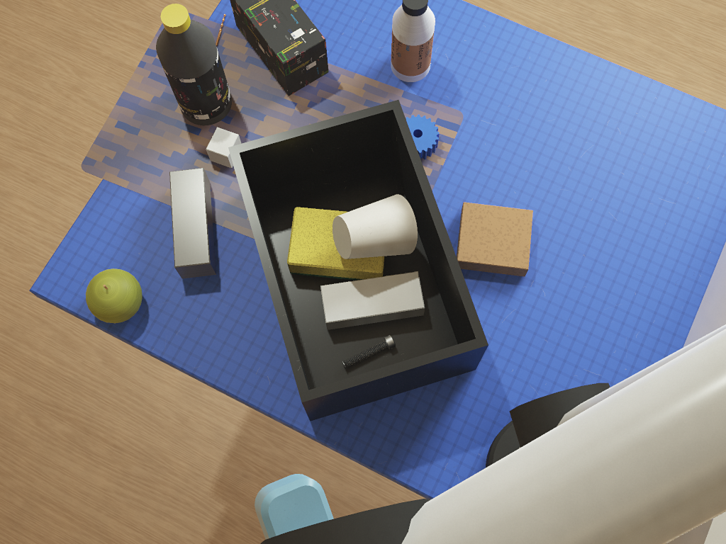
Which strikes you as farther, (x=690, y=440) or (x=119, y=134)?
(x=119, y=134)

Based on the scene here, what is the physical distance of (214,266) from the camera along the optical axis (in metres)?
1.04

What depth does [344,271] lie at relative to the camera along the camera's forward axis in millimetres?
1014

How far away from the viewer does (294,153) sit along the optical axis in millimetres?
1010

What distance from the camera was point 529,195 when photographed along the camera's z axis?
107.8cm

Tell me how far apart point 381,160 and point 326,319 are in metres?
0.23

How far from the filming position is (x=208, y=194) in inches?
41.94

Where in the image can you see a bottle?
(193, 67)

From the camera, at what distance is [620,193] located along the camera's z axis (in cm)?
107.7

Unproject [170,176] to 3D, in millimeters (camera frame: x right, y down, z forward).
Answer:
(-231, -115, 1044)

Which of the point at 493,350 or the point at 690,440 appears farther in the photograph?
the point at 493,350

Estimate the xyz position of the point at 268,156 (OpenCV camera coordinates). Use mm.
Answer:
(-109, -132, 998)

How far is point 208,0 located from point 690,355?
1.99 meters

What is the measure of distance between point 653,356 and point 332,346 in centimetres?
37.3

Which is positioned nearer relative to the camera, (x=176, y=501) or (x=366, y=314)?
(x=366, y=314)

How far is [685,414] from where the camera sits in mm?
406

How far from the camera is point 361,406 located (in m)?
1.00

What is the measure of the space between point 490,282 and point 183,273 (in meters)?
0.37
